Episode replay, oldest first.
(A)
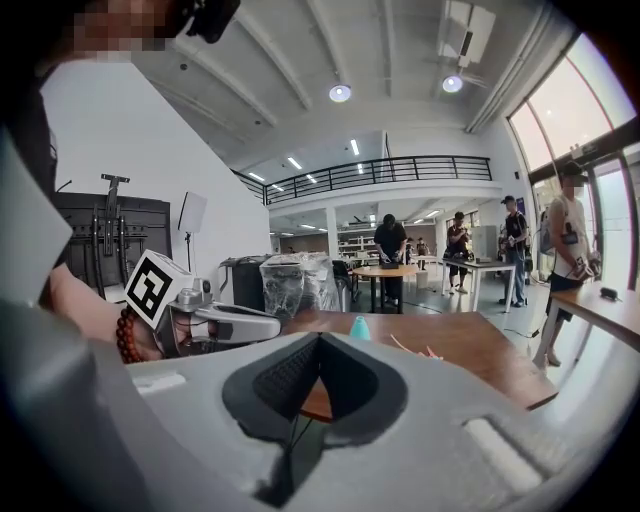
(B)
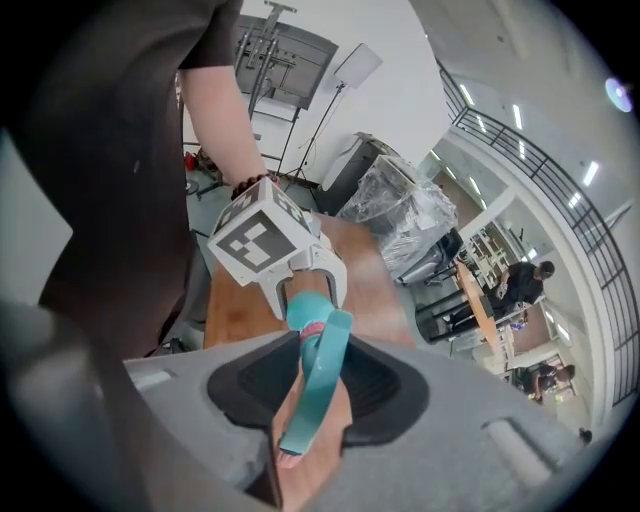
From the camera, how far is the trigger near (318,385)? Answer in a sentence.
I'd say 0.07 m.
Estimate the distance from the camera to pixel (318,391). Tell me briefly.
0.06 m from the camera.
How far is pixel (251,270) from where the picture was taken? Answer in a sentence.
Its depth is about 0.13 m.
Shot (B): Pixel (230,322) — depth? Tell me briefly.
Depth: 0.26 m.
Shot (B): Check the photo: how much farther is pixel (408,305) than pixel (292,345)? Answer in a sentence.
My estimate is 1.52 m.
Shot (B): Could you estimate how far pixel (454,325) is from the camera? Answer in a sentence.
The depth is 1.65 m.
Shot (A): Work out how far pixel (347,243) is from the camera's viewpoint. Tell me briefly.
Around 4.42 m.
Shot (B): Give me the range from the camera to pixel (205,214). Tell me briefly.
Close to 1.16 m.
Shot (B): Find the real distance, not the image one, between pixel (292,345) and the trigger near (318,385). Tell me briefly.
0.03 m
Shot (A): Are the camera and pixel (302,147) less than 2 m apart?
No
